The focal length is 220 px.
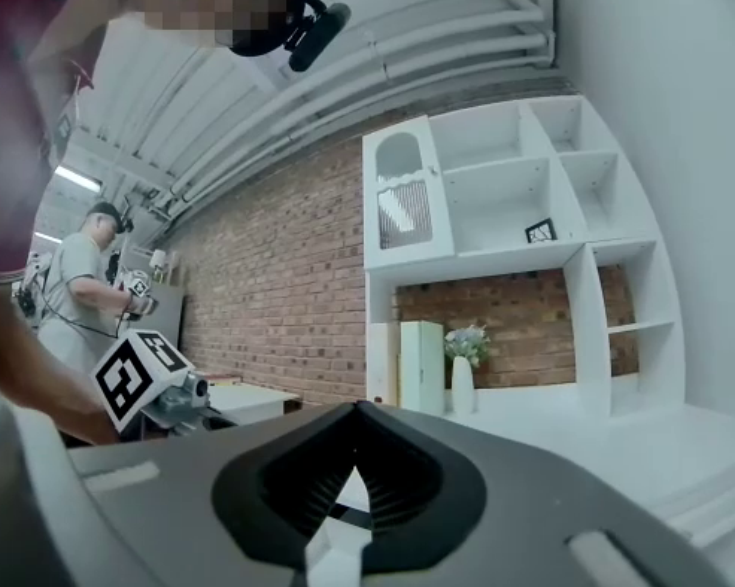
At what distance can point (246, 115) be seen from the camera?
1557 millimetres

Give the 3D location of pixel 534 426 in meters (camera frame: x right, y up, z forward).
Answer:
(0.472, -0.372, 0.498)

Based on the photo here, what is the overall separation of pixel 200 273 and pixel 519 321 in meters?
2.529

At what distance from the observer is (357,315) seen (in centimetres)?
111.3

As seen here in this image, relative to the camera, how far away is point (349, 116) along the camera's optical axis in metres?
1.386

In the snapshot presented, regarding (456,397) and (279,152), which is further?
(279,152)

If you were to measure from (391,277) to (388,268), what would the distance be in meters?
0.106

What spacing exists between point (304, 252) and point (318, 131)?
1.005 meters

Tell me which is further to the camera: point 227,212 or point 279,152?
point 227,212

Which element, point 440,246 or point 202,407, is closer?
point 202,407

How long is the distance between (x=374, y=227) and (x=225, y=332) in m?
1.450

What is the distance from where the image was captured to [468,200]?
2.859ft

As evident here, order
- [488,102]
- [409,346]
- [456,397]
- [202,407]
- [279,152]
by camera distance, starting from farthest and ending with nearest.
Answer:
[279,152]
[488,102]
[456,397]
[409,346]
[202,407]

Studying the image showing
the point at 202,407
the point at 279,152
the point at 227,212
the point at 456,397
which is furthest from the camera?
the point at 227,212

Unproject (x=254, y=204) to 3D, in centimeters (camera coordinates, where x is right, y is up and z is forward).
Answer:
(-95.9, 76.0, 172.7)

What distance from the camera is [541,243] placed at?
0.565 m

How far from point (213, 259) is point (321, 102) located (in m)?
1.600

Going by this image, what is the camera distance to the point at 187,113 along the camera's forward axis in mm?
1377

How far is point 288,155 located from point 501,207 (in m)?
1.696

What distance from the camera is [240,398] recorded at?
0.940 metres

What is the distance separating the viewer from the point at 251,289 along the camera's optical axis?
4.918 feet

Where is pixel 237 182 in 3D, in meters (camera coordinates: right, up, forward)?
(-1.312, 1.138, 1.972)

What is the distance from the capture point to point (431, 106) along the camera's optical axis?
46.88 inches
